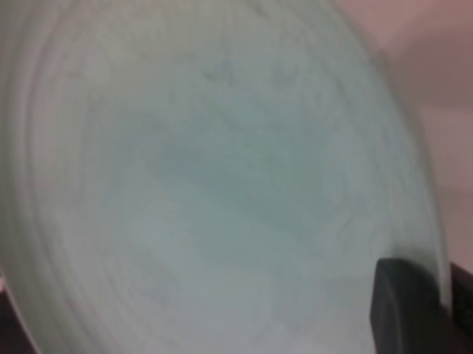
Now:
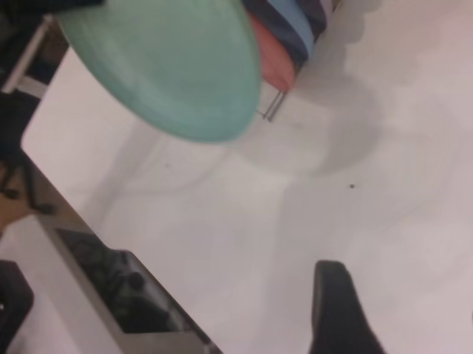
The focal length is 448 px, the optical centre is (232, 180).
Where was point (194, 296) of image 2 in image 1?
out of view
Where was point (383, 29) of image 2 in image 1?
out of view
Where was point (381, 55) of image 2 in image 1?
out of view
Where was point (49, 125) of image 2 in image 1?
out of view
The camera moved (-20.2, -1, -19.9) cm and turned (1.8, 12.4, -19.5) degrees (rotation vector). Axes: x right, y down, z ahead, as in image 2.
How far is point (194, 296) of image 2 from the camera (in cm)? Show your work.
In image 1: out of view, so can't triangulate
Estimated depth ≈ 56.6 cm
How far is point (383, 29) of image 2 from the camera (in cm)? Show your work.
In image 1: out of view, so can't triangulate
Estimated depth ≈ 48.5 cm
